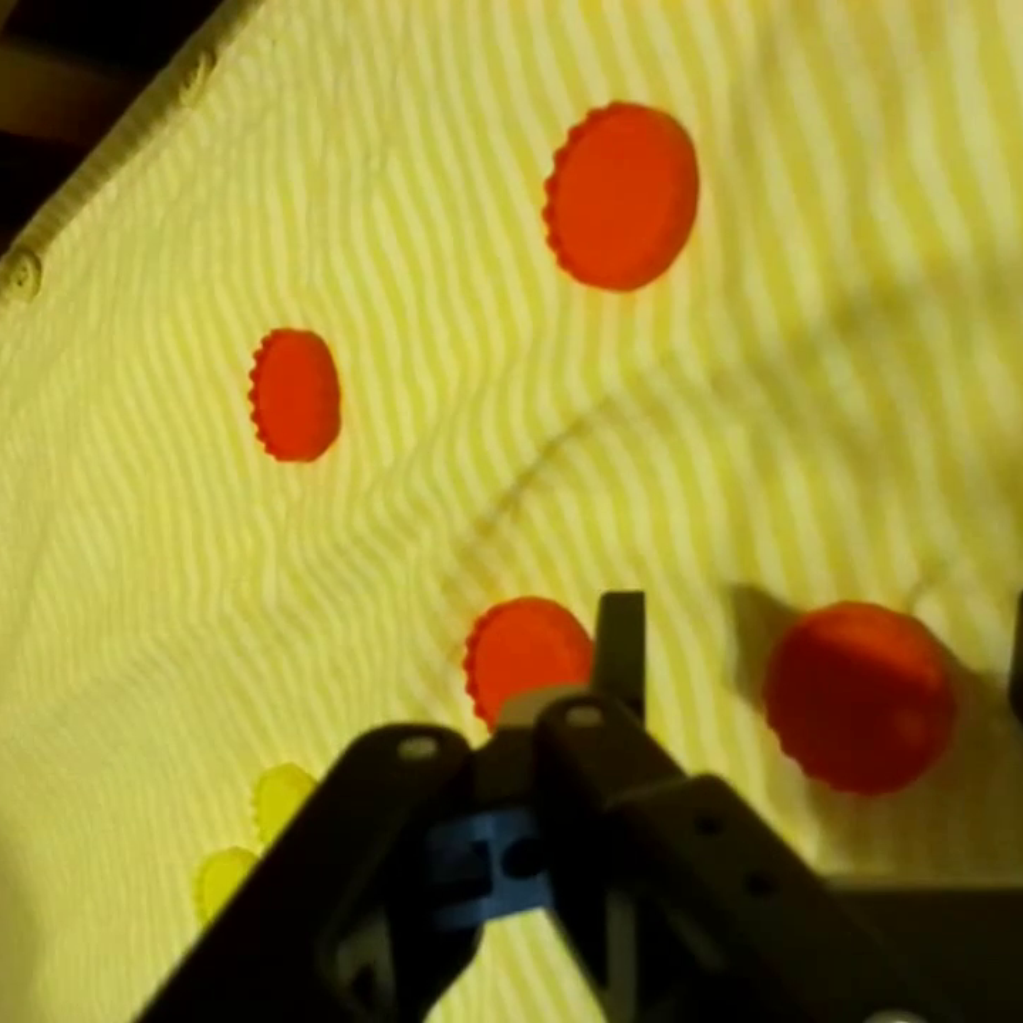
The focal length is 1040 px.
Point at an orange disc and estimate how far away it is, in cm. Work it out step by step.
Position in the image: (624, 165)
Edge pixels: (600, 288), (641, 106)
Apparent span = √((641 - 600)² + (288 - 106)²) = 187 px
True span ≈ 3.2 cm
Depth = focal length · true span / apparent span = 1040 · 3.2 / 187 = 17.8 cm
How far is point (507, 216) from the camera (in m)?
0.21
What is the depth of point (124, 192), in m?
0.31
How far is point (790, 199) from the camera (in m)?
0.17
